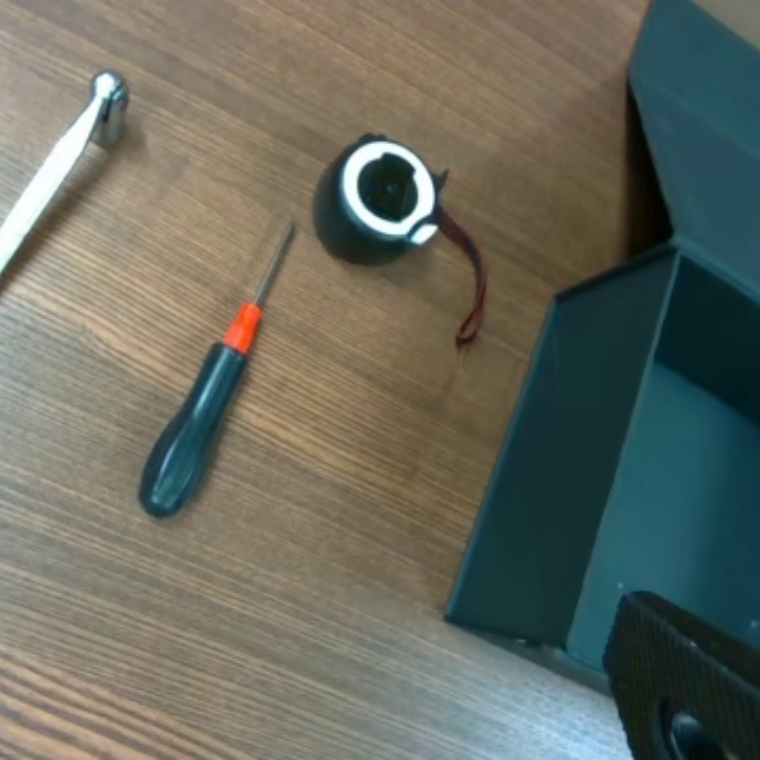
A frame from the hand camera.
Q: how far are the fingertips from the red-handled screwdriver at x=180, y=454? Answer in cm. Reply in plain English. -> Straight-line range from the fingertips to the red-handled screwdriver at x=180, y=454: 18.8 centimetres.
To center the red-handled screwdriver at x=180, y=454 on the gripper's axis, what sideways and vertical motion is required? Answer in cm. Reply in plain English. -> In the gripper frame, pointing the fingers straight at the red-handled screwdriver at x=180, y=454 calls for a shift of 4.5 centimetres left and 7.7 centimetres down.
